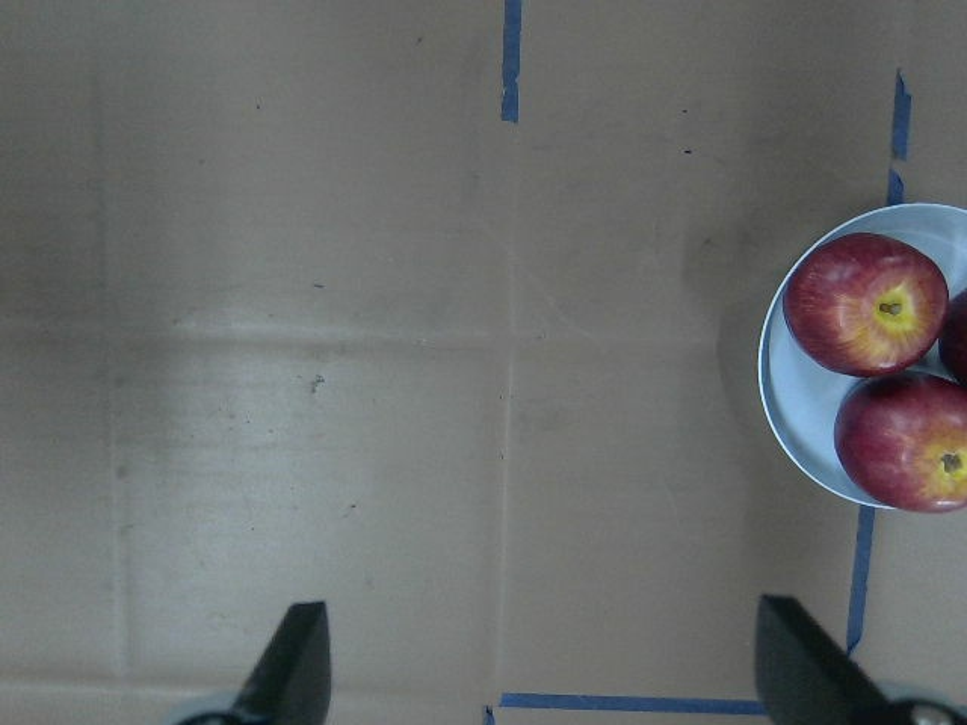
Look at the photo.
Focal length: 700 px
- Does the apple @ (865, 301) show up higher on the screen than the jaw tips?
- Yes.
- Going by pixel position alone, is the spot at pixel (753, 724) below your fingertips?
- Yes.
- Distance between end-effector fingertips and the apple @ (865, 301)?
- That's about 28.3 cm.
